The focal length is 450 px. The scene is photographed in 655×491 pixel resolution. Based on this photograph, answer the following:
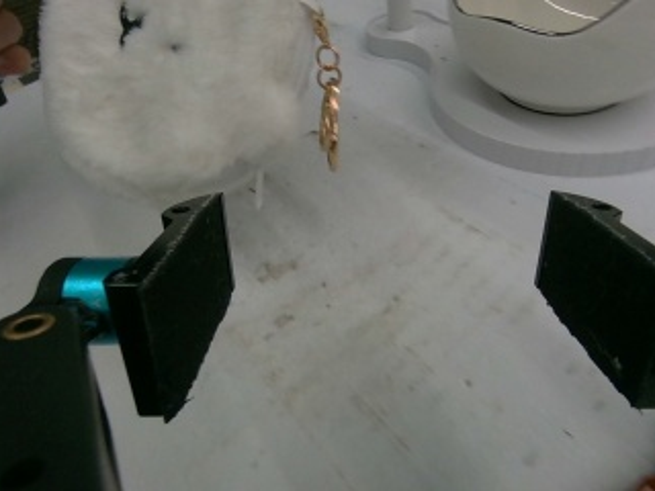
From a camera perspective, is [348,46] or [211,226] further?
[348,46]

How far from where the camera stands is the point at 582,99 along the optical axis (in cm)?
21.6

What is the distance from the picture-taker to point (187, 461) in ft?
0.549

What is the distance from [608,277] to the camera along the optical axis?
0.086 m

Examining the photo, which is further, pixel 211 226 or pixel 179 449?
pixel 179 449

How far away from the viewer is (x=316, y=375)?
180mm

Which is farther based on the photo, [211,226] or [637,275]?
[211,226]

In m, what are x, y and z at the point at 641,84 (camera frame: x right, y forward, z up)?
(0.153, 0.207, 0.078)

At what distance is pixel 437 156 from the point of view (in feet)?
0.841

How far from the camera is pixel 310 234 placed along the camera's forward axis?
0.234 meters

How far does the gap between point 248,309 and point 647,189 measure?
0.667 feet

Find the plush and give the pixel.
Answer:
(162, 93)

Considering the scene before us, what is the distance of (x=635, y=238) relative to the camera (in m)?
0.084

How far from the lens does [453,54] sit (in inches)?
12.02

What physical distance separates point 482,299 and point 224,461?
4.77 inches

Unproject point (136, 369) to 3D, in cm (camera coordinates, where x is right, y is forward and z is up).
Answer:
(-3.3, 7.8, -2.1)

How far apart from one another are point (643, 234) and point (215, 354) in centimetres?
19.9
